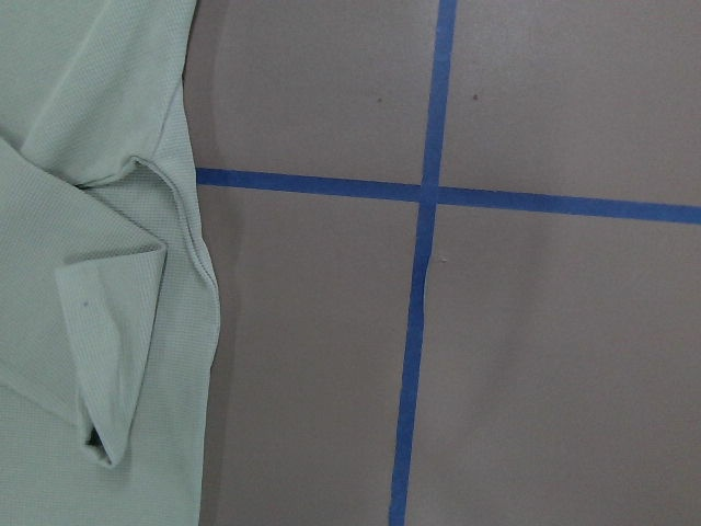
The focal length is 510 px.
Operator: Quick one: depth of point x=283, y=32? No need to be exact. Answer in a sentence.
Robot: Point x=283, y=32 sits 298 mm from the camera.
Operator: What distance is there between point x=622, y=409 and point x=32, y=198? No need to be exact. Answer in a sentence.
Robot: The 3D distance between point x=622, y=409 and point x=32, y=198 comes to 367 mm.
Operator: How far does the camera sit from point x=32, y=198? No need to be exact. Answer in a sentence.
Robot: From where the picture was taken, point x=32, y=198 is about 302 mm away.
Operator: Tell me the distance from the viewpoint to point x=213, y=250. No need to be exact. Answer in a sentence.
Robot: The depth of point x=213, y=250 is 304 mm.
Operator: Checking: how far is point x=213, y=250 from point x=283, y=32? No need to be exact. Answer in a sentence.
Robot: Point x=213, y=250 and point x=283, y=32 sit about 135 mm from each other.
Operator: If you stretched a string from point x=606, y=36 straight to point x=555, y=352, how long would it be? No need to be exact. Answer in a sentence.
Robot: The distance of point x=606, y=36 from point x=555, y=352 is about 181 mm.
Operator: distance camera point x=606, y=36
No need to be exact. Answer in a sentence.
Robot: Looking through the camera, point x=606, y=36 is about 285 mm away.
